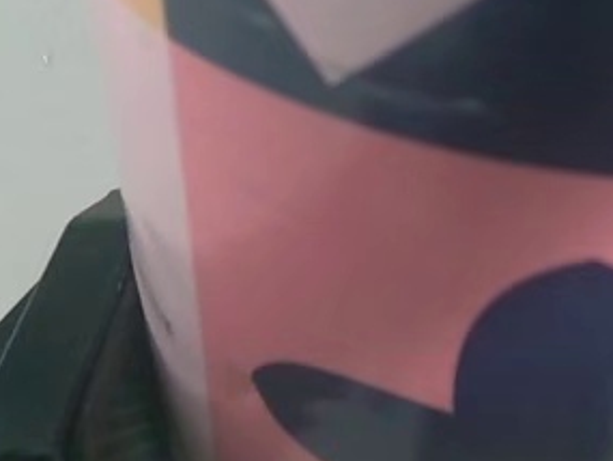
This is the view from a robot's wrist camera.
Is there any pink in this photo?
Yes, a large pink area fills much of the view.

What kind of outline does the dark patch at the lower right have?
Rounded, with a curved top

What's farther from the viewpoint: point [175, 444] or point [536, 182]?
Point [175, 444].

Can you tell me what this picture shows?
A blurry close-up of an object with a pink and dark navy printed design, with a dark piece at the lower left against a pale background.

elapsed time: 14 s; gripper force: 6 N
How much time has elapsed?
14 s

